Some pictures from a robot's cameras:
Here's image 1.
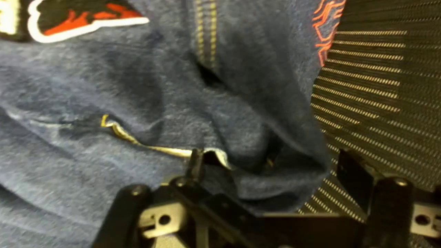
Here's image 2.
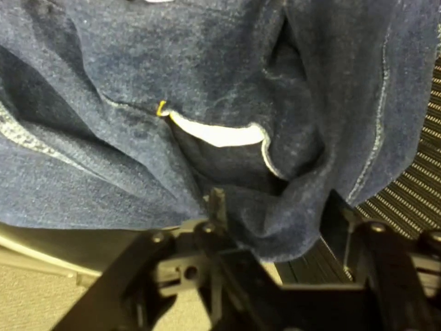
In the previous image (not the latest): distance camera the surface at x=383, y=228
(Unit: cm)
Its depth is about 8.0 cm.
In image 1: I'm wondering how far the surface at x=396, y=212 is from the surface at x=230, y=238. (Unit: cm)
Best guess: 5.9 cm.
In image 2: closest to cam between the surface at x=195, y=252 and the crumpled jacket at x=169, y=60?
Looks like the surface at x=195, y=252.
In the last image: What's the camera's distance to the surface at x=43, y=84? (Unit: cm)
I'd estimate 22.4 cm.
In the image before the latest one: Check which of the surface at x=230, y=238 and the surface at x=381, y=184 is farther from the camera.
The surface at x=381, y=184 is the more distant one.
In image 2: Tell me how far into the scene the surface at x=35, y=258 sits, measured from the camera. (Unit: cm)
33.9 cm, roughly.
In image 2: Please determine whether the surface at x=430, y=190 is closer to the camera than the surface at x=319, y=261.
Yes.
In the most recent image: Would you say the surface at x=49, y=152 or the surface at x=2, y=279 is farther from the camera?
The surface at x=2, y=279 is deeper.
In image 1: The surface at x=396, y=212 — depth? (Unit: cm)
Somewhere near 8.8 cm.
